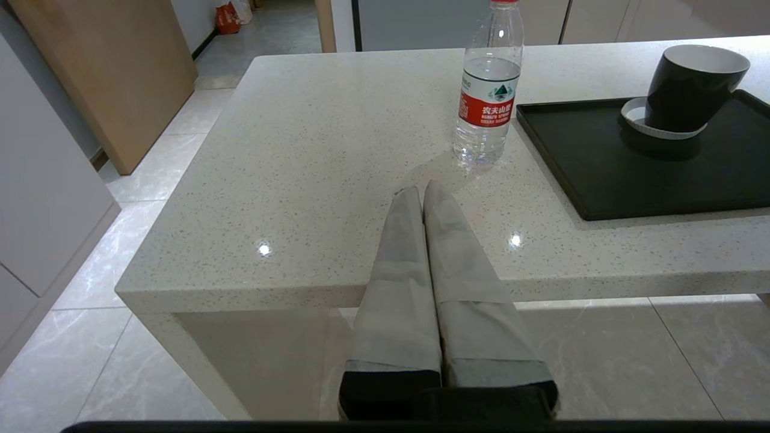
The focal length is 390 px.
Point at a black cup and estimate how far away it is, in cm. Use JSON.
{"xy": [701, 71], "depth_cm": 44.0}
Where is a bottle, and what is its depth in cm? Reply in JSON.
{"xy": [493, 55], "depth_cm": 39.9}
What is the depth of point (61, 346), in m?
1.370
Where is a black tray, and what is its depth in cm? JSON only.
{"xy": [629, 175], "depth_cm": 46.3}
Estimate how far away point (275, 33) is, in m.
3.965
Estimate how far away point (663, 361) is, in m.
1.175
